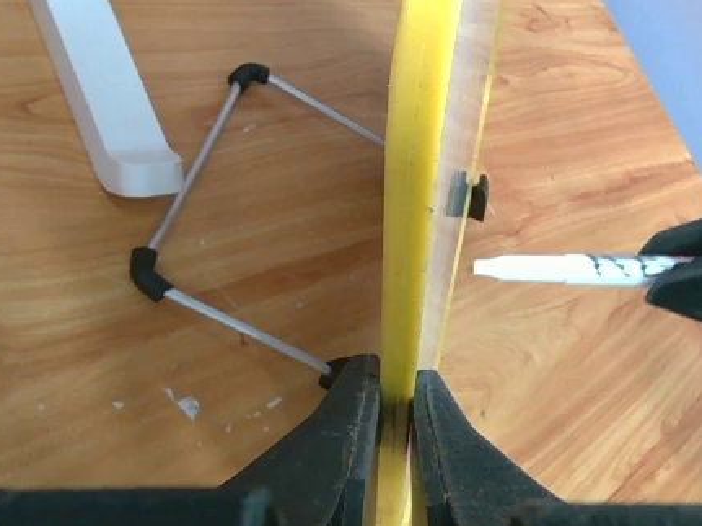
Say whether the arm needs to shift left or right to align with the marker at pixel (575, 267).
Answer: right
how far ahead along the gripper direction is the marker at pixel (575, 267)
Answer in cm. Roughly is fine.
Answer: 6
